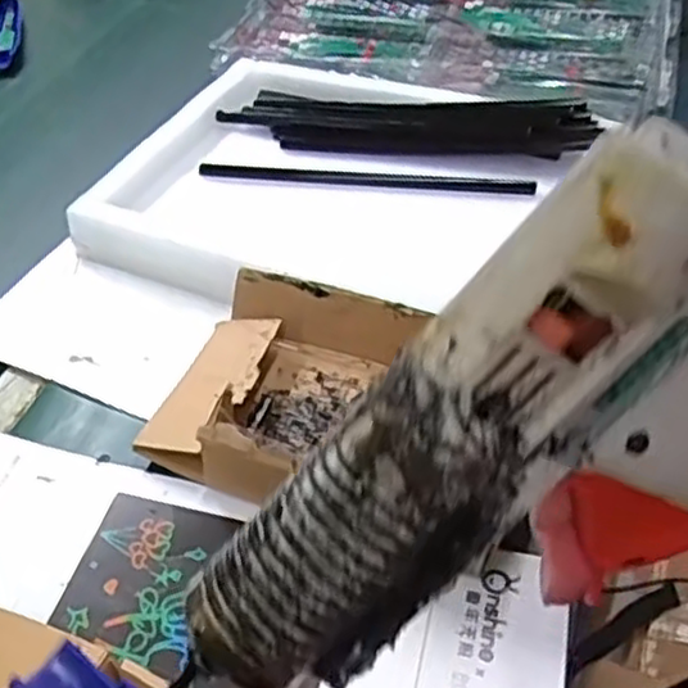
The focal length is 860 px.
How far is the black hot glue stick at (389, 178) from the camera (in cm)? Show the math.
Endpoints: (199, 171), (537, 189)
Actual size ~ 27.7 cm
Apparent size = sqrt((537 - 199)**2 + (189 - 171)**2) = 338 px
Depth = focal length * actual size / apparent size = 860 * 27.7 / 338 = 70.5 cm
